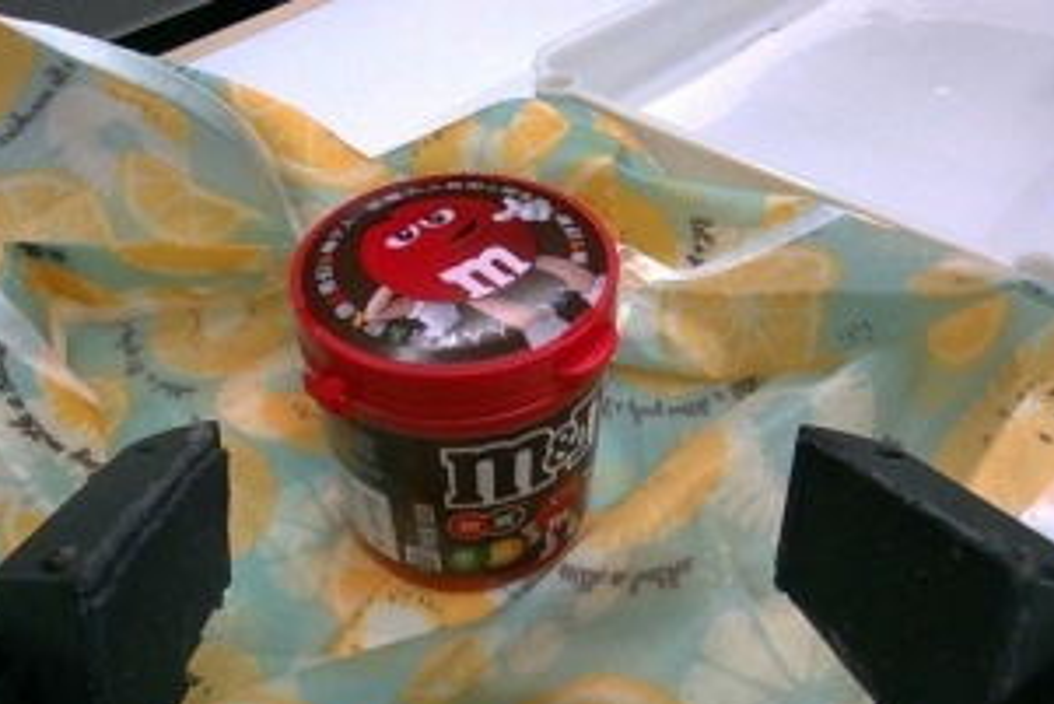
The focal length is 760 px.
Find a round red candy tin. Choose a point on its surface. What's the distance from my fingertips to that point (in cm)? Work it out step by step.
Where the fingertips would meet: at (502, 471), depth ≈ 11.4 cm
Round red candy tin: at (456, 271), depth ≈ 14.4 cm
Ahead = object depth − fingertip depth = 14.4 − 11.4 = 3.0 cm
Right of the fingertips ≈ -0.6 cm
Down from the fingertips ≈ -3.6 cm
Distance = √(ahead² + right² + down²) = √(3.0² + (-0.6)² + (-3.6)²) = 4.7 cm
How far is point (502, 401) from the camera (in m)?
0.135
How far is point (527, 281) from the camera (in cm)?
14.1
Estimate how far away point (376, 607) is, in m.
0.181
